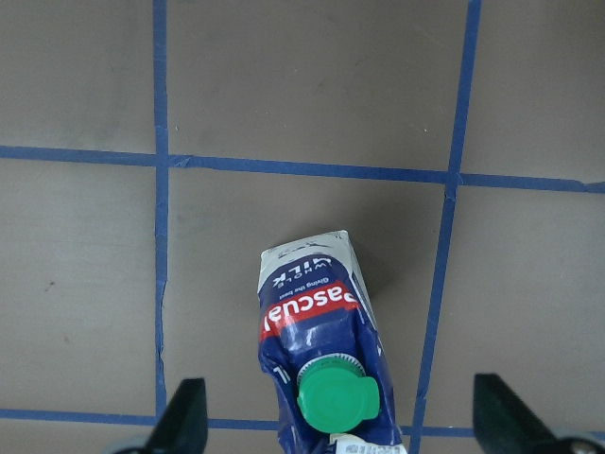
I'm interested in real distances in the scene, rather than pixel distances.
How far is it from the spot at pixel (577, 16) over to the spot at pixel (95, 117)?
0.384m
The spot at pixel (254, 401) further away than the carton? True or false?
true
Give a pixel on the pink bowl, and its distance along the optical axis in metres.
I can't see the pink bowl here.
